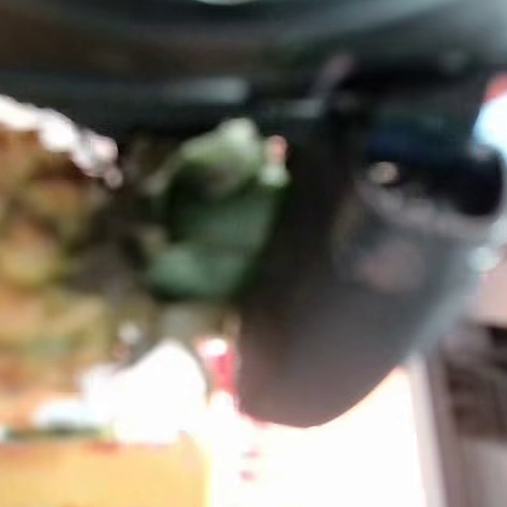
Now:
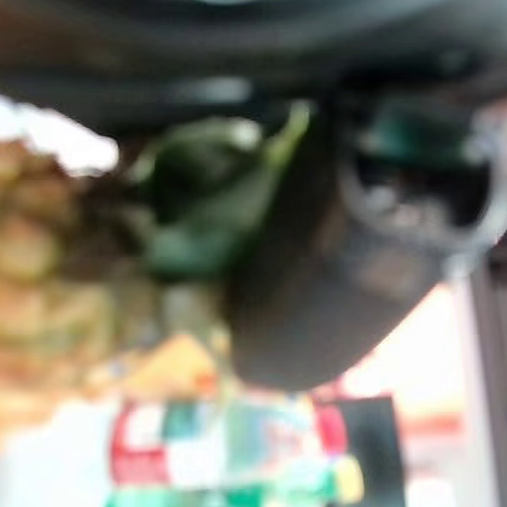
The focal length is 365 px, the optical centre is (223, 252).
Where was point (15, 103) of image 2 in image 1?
on the gripper
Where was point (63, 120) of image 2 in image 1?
on the gripper
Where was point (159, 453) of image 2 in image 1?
out of view
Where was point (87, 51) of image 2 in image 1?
on the gripper
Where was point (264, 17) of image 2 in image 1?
on the gripper
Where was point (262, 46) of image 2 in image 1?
on the gripper
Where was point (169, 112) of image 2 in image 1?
on the gripper
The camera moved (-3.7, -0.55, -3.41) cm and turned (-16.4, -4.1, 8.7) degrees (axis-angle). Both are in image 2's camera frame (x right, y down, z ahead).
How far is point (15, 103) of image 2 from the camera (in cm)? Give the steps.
Same point in image 1: it moves with the camera, so can't triangulate
Depth ≈ 6.0 cm
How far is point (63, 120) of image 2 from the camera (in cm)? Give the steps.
Same point in image 1: it moves with the camera, so can't triangulate
Depth ≈ 6.3 cm
